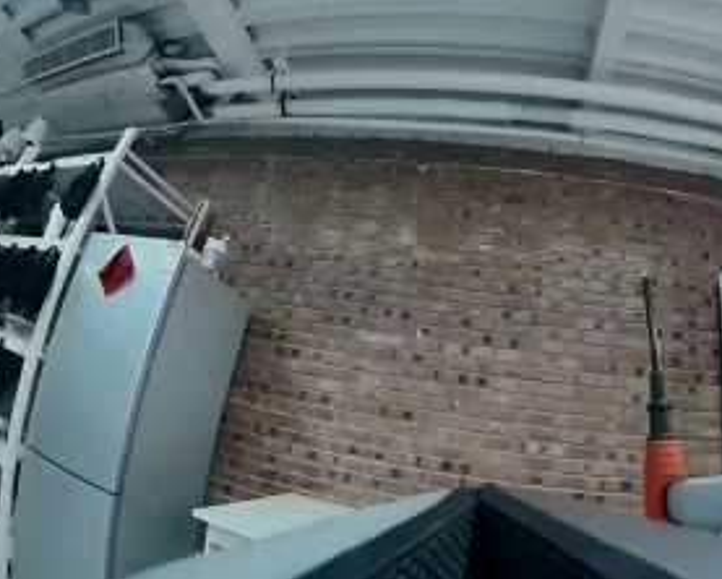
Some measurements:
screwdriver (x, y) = (660, 470)
